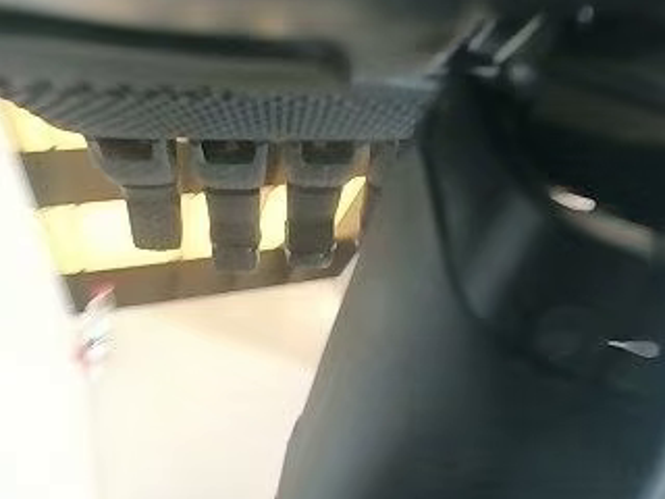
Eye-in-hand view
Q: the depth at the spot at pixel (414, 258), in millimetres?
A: Approximately 58 millimetres.
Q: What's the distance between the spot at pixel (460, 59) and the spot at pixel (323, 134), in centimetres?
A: They're about 2.2 centimetres apart.
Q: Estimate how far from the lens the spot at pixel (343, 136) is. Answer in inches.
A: Roughly 2.9 inches.
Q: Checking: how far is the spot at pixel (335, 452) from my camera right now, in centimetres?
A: The spot at pixel (335, 452) sits about 6.6 centimetres away.
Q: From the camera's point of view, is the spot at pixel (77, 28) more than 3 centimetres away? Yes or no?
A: Yes
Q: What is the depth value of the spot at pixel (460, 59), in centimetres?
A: 5.7 centimetres or so.
